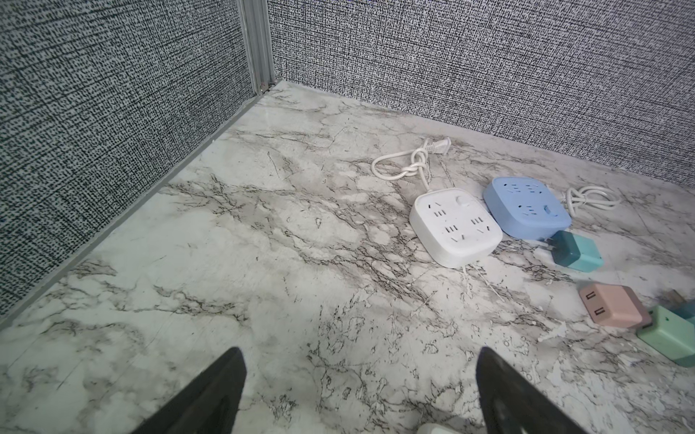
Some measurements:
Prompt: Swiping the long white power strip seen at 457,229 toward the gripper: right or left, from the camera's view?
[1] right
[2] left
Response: 2

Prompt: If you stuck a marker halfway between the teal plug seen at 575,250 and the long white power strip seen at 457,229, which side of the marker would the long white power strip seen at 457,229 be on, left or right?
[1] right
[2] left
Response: 2

